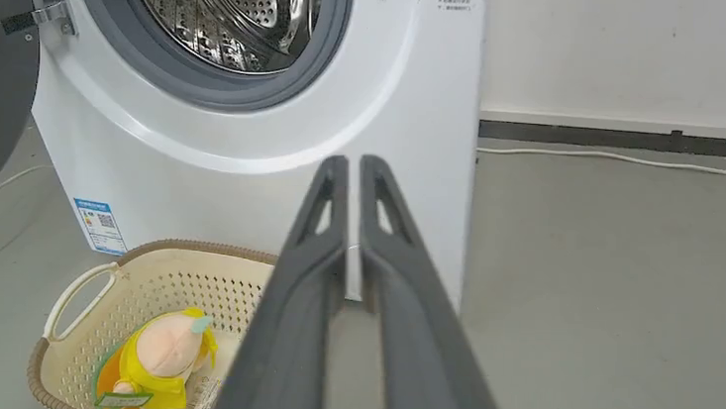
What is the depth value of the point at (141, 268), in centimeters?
63.6 cm from the camera.
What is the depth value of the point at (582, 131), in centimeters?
103.8 cm from the camera.
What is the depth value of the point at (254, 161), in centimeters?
61.4 cm from the camera.
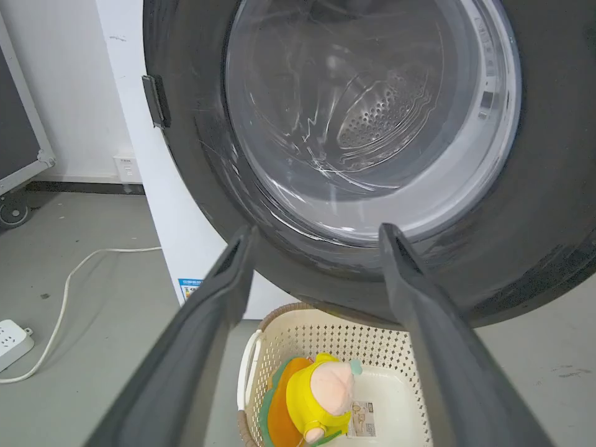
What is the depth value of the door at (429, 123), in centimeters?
41.7 cm from the camera.
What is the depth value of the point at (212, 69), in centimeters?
37.1 cm from the camera.
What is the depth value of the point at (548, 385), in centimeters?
52.8 cm from the camera.
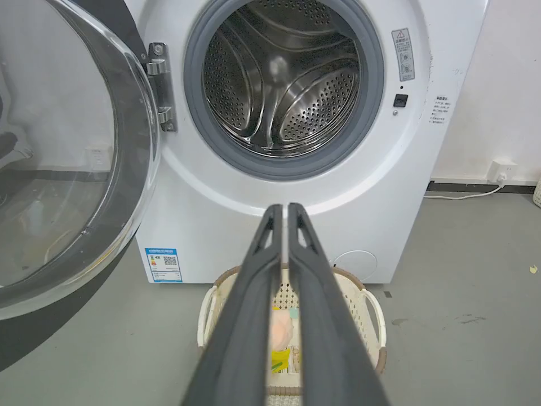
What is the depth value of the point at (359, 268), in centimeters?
65.9 cm from the camera.
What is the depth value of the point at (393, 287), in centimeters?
72.4 cm from the camera.
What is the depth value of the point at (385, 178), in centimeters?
52.4 cm from the camera.
